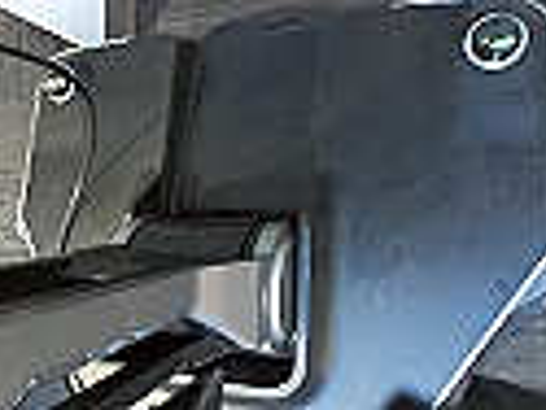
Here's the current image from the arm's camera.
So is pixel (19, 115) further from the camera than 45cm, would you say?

yes

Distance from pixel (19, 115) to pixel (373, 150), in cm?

86.1

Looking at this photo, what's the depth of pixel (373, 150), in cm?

39.1

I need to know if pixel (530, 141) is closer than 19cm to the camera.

no

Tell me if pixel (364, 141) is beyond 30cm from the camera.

yes

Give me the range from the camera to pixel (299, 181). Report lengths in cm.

43.9

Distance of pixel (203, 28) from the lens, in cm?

77.2

